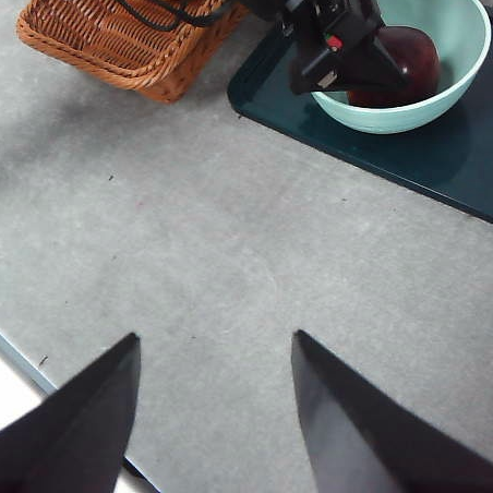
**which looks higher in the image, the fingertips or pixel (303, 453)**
the fingertips

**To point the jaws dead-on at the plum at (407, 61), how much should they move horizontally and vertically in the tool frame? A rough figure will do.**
12 cm right, then 6 cm up

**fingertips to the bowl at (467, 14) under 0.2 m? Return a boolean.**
false

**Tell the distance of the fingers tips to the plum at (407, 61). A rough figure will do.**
27 cm

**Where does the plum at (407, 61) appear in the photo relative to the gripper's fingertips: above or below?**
above

